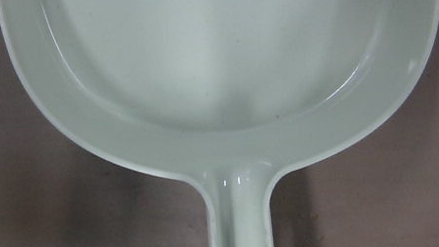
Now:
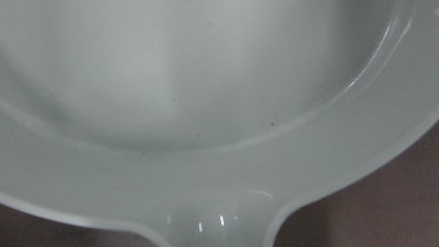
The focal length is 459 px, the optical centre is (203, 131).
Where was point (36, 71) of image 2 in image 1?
[109, 68]
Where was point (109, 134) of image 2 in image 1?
[159, 116]
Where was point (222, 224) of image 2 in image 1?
[238, 183]
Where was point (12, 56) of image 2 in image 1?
[93, 56]
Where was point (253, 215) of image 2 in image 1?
[259, 176]
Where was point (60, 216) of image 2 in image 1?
[136, 167]
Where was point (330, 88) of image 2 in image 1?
[322, 93]
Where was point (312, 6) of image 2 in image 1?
[312, 32]
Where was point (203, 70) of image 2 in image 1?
[230, 74]
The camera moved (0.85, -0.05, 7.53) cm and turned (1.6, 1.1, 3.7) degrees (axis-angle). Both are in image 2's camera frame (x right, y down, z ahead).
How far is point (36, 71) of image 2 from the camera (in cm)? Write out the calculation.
Match in image 1: (109, 68)
Lens distortion: small
Without the rotation = (109, 68) rotated by (-1.6, -1.1, -3.7) degrees = (97, 87)
Shift in x = 97 − 36 = 61 px
Pixels from centre = 97 − 203 = -106 px
Depth = (focal length × move right − pixels from centre × move ahead) / shift = (459 × 0.85 − (-106) × 7.53) / 61 = (390.15 − (-798.18)) / 61 = 1188.33 / 61 = 19.5 cm
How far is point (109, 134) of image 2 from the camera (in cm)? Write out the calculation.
Match in image 1: (159, 116)
Lens distortion: small
Without the rotation = (159, 116) rotated by (-1.6, -1.1, -3.7) degrees = (150, 132)
Shift in x = 150 − 109 = 41 px
Pixels from centre = 150 − 203 = -53 px
Depth = (focal length × move right − pixels from centre × move ahead) / shift = (459 × 0.85 − (-53) × 7.53) / 41 = (390.15 − (-399.09)) / 41 = 789.24 / 41 = 19.2 cm
